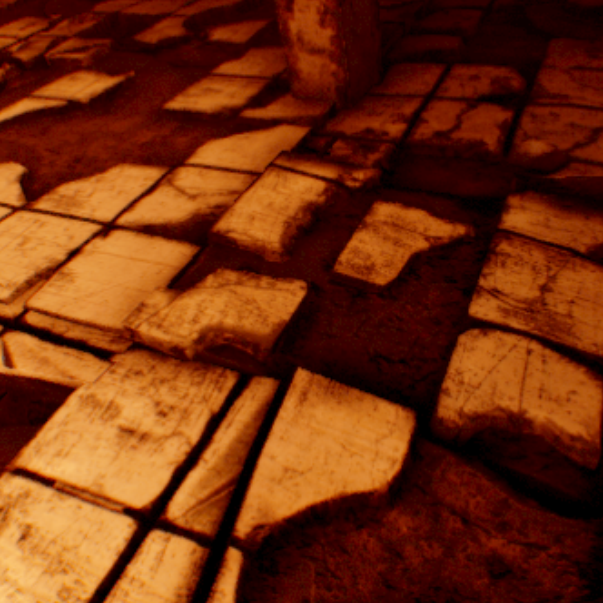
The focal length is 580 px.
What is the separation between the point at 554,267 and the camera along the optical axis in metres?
2.31

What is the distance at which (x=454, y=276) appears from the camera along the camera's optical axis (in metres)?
2.36

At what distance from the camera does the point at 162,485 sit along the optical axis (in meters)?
1.79

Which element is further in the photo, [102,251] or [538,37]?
[538,37]

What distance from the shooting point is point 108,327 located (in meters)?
2.31

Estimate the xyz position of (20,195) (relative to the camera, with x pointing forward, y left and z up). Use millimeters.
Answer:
(3169, 1421, 563)

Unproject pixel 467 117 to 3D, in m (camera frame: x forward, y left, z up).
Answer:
(3.14, -0.95, 1.05)

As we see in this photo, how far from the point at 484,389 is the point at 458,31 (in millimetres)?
3391

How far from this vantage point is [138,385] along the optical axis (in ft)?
6.90

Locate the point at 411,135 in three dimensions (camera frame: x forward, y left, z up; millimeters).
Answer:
(3109, -615, 927)

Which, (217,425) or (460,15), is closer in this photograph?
(217,425)

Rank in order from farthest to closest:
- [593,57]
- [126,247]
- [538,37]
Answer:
[538,37], [593,57], [126,247]

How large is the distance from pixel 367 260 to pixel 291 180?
2.08ft

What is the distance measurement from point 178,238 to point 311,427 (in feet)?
4.35

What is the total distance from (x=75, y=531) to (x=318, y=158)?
187 cm

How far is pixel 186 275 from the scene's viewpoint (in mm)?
2399

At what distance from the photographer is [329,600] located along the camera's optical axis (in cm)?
151

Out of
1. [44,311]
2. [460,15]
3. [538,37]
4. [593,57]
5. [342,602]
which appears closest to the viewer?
[342,602]

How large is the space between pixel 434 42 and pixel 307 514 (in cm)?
364

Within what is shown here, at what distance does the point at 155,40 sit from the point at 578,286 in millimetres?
4030

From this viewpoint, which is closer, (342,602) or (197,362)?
(342,602)

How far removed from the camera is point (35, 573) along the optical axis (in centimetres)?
167

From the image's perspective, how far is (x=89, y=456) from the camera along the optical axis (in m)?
1.92
